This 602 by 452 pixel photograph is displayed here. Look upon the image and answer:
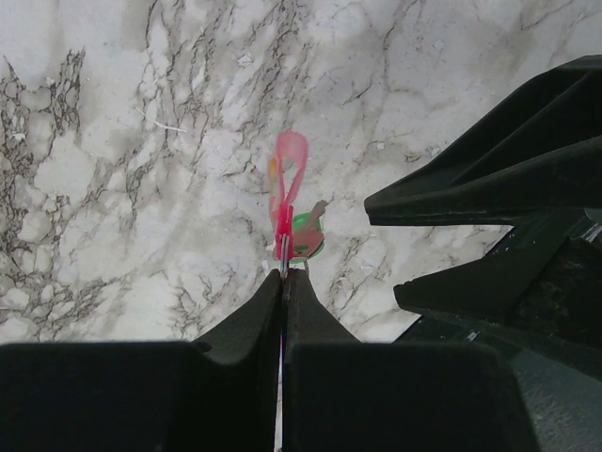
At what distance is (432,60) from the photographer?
10.67 inches

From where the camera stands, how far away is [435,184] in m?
0.132

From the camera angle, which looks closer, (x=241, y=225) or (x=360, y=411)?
(x=360, y=411)

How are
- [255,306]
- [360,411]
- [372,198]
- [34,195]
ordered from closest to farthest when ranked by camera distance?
[360,411], [255,306], [372,198], [34,195]

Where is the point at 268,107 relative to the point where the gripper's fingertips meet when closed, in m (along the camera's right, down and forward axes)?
(-0.021, -0.114, 0.136)

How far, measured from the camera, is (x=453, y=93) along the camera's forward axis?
0.282 meters

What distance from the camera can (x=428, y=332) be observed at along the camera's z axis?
399mm

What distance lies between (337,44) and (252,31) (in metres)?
0.061

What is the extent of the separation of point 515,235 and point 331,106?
21.3cm

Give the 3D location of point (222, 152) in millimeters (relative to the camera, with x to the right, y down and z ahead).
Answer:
(-67, -64, 301)

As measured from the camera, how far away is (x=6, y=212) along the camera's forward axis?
1.058ft

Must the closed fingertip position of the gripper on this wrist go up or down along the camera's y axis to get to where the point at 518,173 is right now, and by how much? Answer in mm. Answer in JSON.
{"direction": "up", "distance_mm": 34}

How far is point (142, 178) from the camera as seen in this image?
0.310 metres

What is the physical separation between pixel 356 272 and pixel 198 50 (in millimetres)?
233

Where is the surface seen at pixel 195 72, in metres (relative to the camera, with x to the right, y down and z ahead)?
(-0.081, -0.118, 0.272)

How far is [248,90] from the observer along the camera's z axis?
279 millimetres

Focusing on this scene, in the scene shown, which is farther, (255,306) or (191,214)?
(191,214)

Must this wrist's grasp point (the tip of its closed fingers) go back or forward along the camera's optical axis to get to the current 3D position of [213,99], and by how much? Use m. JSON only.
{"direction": "forward", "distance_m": 0.132}

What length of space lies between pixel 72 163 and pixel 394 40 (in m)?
0.272

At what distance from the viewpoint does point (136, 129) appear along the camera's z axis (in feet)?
0.954

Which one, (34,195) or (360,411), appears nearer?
(360,411)

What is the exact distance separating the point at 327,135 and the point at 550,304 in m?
0.213

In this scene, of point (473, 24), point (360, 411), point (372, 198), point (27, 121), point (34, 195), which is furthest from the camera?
point (34, 195)

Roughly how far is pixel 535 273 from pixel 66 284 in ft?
1.294

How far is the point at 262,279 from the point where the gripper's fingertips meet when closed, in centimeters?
21.7

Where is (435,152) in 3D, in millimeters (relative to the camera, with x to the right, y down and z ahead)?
(108, -65, 304)

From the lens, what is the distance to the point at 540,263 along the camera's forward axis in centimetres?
13.6
